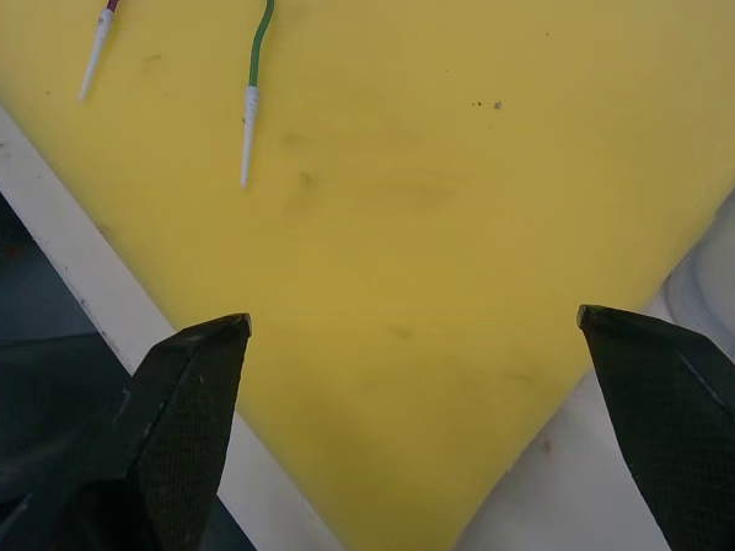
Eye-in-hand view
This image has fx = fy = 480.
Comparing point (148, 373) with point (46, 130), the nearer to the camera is point (148, 373).
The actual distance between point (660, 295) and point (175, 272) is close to 18.8cm.
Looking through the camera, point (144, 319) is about 17.1cm away.
